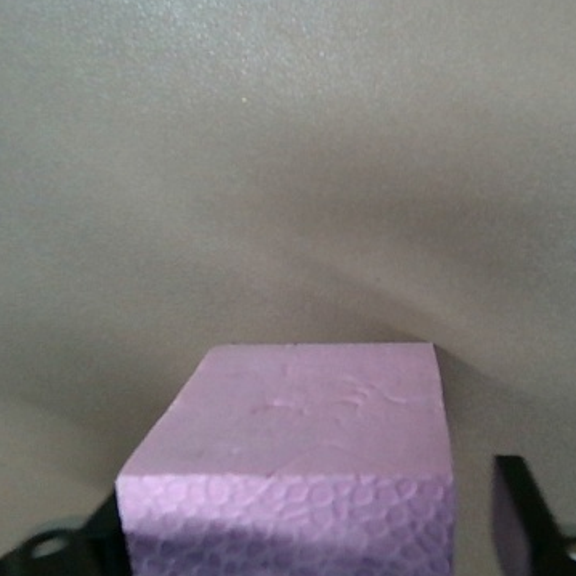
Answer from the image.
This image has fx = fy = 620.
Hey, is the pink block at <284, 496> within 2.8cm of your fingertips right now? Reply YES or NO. NO
